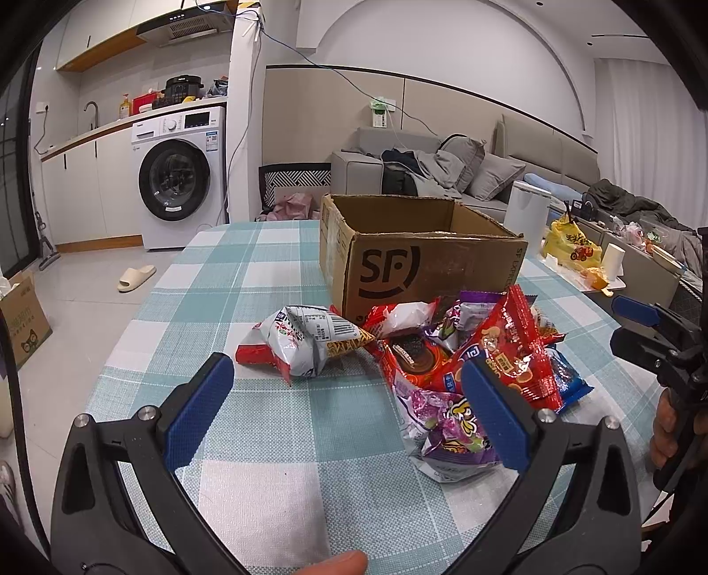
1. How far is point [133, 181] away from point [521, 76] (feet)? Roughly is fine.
around 15 ft
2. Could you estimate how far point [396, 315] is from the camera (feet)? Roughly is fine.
around 1 ft
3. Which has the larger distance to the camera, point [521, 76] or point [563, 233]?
point [521, 76]
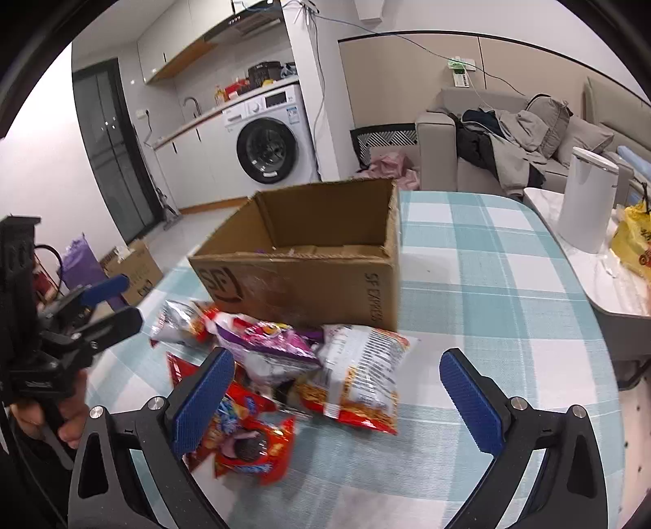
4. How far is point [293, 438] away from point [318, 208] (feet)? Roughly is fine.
around 1 ft
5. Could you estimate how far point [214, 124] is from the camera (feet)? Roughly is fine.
around 6 ft
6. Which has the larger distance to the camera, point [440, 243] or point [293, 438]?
point [440, 243]
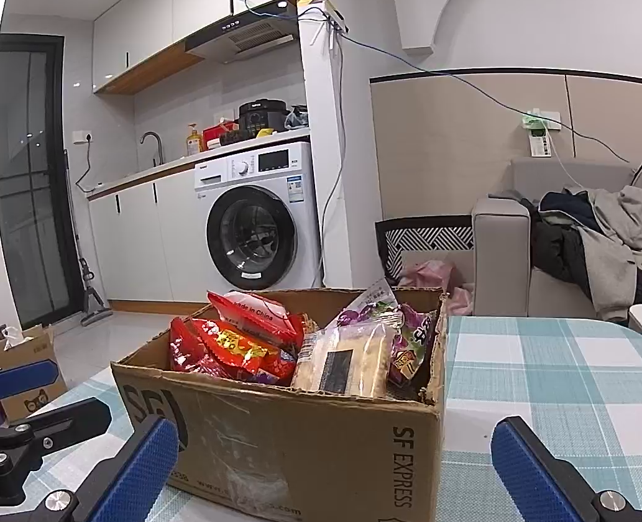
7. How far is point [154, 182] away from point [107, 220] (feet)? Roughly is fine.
around 2 ft
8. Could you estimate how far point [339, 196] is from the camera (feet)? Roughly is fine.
around 7 ft
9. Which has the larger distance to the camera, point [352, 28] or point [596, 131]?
point [352, 28]
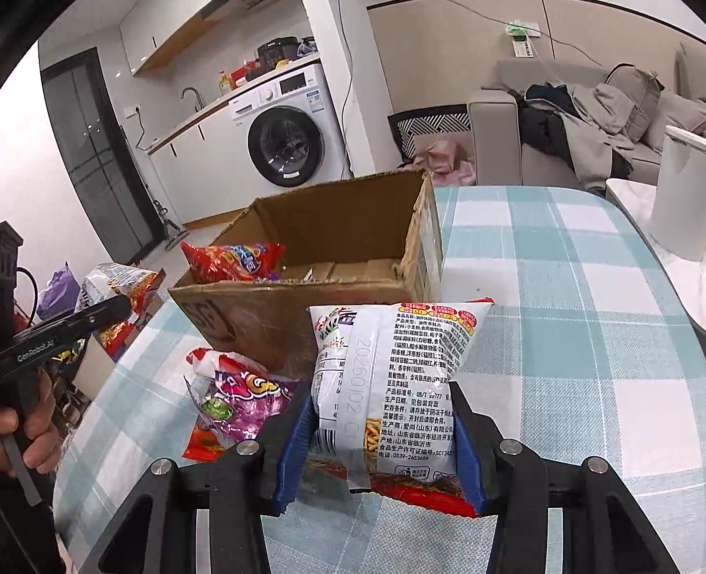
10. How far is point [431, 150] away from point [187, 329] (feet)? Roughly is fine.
around 7 ft
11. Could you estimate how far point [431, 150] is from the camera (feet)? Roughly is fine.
around 6 ft
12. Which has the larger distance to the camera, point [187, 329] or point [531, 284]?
point [187, 329]
